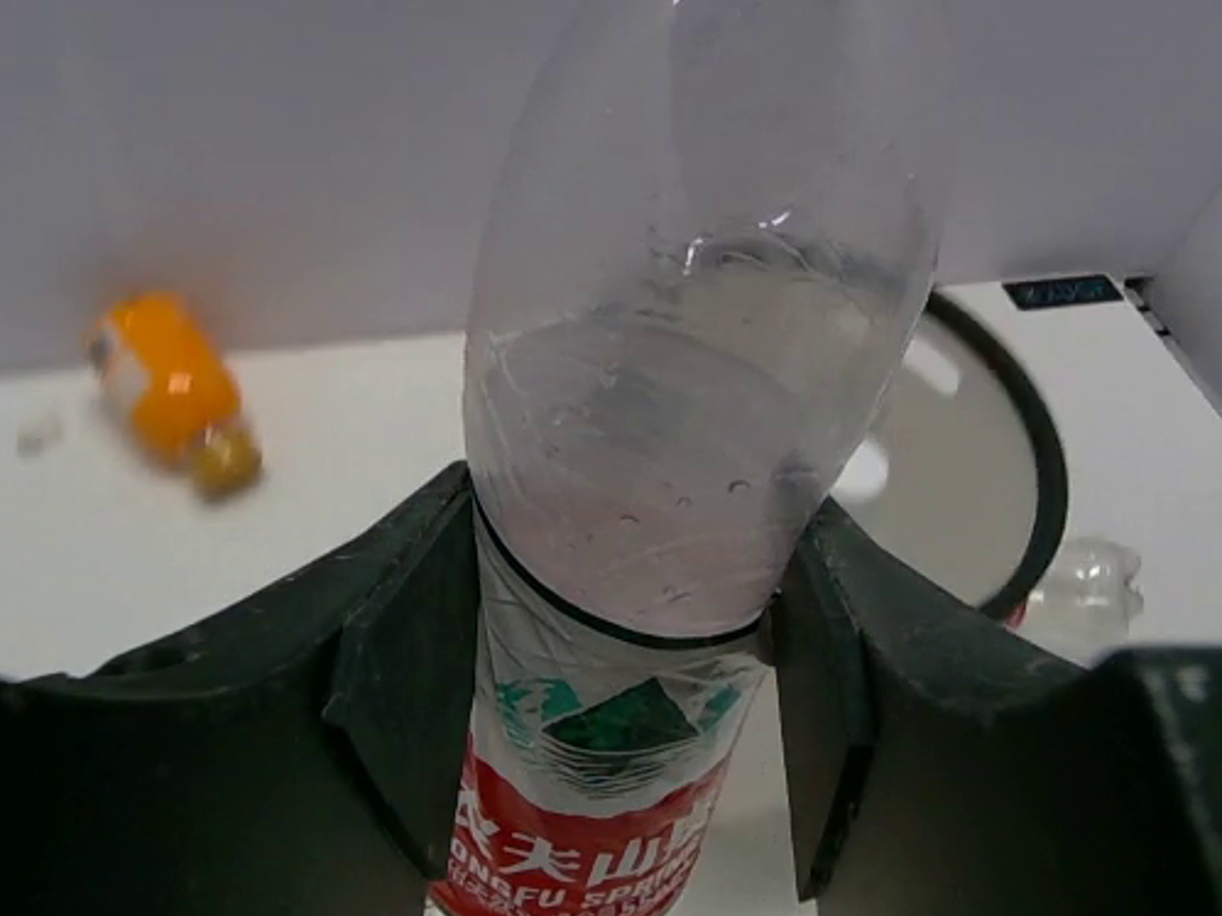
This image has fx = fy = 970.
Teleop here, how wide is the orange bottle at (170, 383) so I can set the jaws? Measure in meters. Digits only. 0.062
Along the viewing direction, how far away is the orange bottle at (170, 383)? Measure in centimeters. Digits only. 55.0
